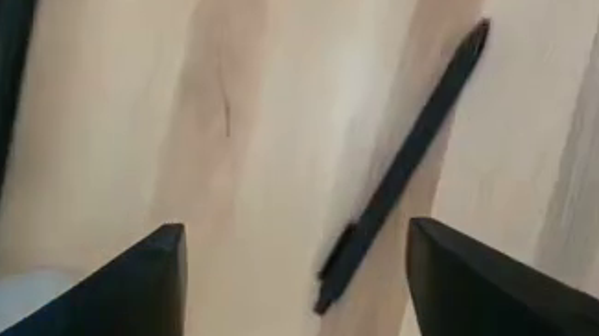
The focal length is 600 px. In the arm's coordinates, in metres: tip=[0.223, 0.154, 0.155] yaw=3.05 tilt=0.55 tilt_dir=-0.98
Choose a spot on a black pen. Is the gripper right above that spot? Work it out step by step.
Black pen: pixel (356, 239)
Where the gripper would land: (398, 210)
Offset right in the image ≈ -0.019 m
Offset up in the image ≈ -0.013 m
Image right, in the arm's axes = (cos(yaw), sin(yaw)) = (cos(3.05), sin(3.05)) = (-0.996, 0.091)
Image up, in the arm's axes = (-sin(yaw), cos(yaw)) = (-0.091, -0.996)
Move = offset right · image right + offset up · image up = -0.019 · (-0.996, 0.091) + (-0.013) · (-0.091, -0.996) = (0.020, 0.011) m
New position = tip + move = (0.223, 0.154) + (0.020, 0.011) = (0.243, 0.165) m
Length of the move = √(0.020² + 0.011²) = 0.023 m
Lined up (within 0.02 m)? 0.023 ≥ 0.02, so no
